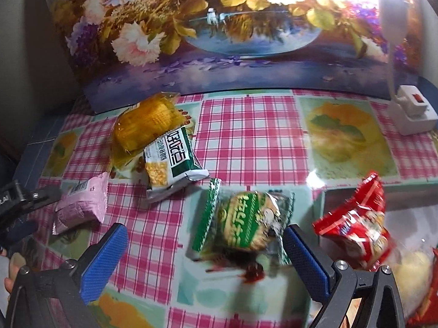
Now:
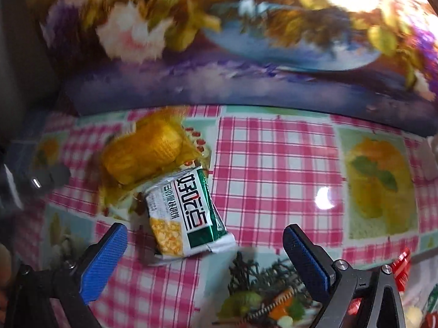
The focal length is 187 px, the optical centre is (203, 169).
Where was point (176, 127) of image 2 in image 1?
[169, 103]
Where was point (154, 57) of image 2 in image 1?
[153, 60]
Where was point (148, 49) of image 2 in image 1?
[149, 54]
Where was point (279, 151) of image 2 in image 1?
[247, 117]
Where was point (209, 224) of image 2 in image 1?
[187, 159]
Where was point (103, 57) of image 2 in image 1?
[116, 63]
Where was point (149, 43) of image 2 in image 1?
[149, 50]
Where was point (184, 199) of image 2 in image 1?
[170, 146]
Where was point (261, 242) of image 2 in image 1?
[233, 181]
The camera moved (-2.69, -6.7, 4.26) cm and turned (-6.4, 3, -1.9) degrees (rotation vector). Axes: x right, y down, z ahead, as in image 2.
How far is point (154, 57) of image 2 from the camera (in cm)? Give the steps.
In image 1: (153, 60)
Lens distortion: too large to triangulate
Depth ~ 16.0 cm
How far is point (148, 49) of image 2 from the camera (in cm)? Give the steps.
In image 1: (149, 54)
Lens distortion: too large to triangulate
Depth ~ 15.2 cm
